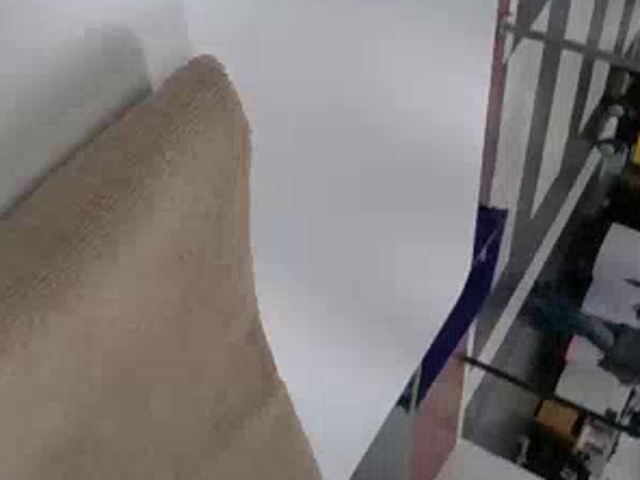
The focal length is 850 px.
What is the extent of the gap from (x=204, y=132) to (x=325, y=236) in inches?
9.52

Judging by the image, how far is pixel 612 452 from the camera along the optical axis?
1037.4 centimetres

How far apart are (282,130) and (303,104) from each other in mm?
22

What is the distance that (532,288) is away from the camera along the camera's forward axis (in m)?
7.583

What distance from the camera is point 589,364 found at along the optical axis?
931.8 cm

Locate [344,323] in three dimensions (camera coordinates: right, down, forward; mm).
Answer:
(18, 63, 664)

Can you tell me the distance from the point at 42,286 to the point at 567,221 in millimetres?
7813

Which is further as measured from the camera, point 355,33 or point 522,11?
point 522,11

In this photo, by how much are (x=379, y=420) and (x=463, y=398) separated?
232.67 inches

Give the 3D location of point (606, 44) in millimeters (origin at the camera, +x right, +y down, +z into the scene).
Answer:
(1966, -1355, 5899)

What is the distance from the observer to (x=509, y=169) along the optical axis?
4.944m

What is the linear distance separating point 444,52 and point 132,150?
0.358 m

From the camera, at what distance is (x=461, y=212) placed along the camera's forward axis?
830 mm

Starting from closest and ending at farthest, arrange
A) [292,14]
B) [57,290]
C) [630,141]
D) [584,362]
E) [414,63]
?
[57,290] → [292,14] → [414,63] → [630,141] → [584,362]

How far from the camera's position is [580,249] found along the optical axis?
8930mm

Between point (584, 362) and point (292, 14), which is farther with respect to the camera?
point (584, 362)

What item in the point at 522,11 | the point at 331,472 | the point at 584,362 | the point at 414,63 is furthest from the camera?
the point at 584,362

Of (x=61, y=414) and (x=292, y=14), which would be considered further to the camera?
(x=292, y=14)

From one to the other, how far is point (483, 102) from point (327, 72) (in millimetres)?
311

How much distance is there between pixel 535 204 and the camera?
239.58 inches

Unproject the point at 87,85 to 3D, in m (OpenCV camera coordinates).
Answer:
(-0.085, -0.057, 0.303)

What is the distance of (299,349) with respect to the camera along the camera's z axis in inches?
23.84

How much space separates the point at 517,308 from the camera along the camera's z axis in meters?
7.115
